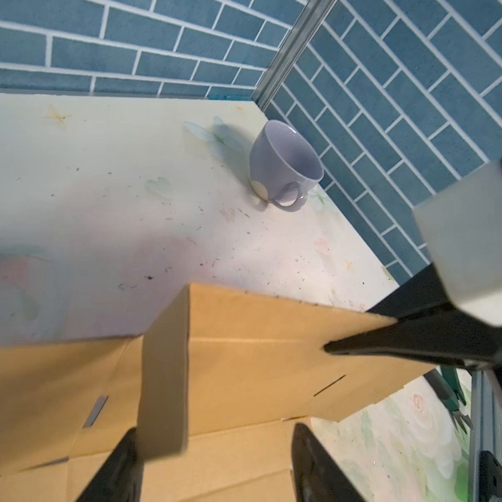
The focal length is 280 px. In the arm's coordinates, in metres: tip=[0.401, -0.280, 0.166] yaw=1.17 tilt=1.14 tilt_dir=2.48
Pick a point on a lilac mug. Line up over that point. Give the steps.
Lilac mug: pixel (286, 171)
Going straight down, the gripper lands at: (105, 464)
Error right in the picture ≈ 0.165 m
Error up in the picture ≈ 0.330 m
Picture right, in the arm's axes = (cos(yaw), sin(yaw)) = (cos(1.17), sin(1.17)) = (0.390, 0.921)
Picture up, in the arm's axes = (-sin(yaw), cos(yaw)) = (-0.921, 0.390)
Move = error right × picture right + error up × picture up = 0.165 × (0.390, 0.921) + 0.330 × (-0.921, 0.390) = (-0.240, 0.281) m
New position = tip + move = (0.401, -0.280) + (-0.240, 0.281) = (0.161, 0.001) m
Distance to move = √((-0.240)² + 0.281²) = 0.370 m
Lined up before the move (within 0.02 m)? 0.370 ≥ 0.02, so no
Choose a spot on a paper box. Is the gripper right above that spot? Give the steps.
Paper box: pixel (227, 368)
Going straight down, the gripper lands at: (105, 464)
Error right in the picture ≈ 0.026 m
Error up in the picture ≈ 0.034 m
Picture right, in the arm's axes = (cos(yaw), sin(yaw)) = (cos(1.17), sin(1.17)) = (0.390, 0.921)
Picture up, in the arm's axes = (-sin(yaw), cos(yaw)) = (-0.921, 0.390)
Move = error right × picture right + error up × picture up = 0.026 × (0.390, 0.921) + 0.034 × (-0.921, 0.390) = (-0.021, 0.037) m
New position = tip + move = (0.401, -0.280) + (-0.021, 0.037) = (0.380, -0.243) m
Distance to move = √((-0.021)² + 0.037²) = 0.043 m
Lined up (within 0.02 m)? 0.043 ≥ 0.02, so no
